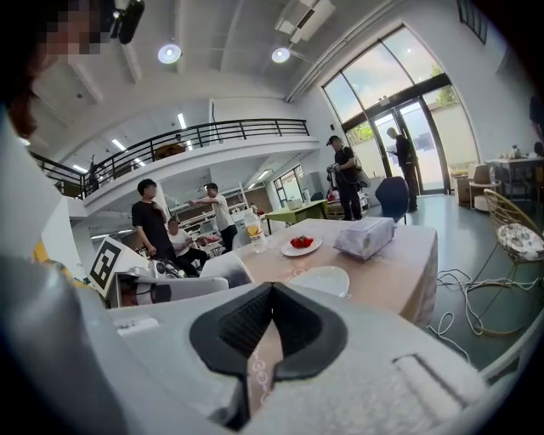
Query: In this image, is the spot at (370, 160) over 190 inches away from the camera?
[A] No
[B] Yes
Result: [A]
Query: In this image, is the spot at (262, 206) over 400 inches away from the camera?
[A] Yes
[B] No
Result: [B]
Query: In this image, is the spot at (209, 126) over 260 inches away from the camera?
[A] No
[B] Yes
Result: [A]
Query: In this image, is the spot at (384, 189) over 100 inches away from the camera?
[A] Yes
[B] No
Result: [B]
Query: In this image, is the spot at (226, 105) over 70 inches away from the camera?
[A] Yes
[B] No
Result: [A]
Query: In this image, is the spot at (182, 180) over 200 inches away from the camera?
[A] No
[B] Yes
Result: [A]
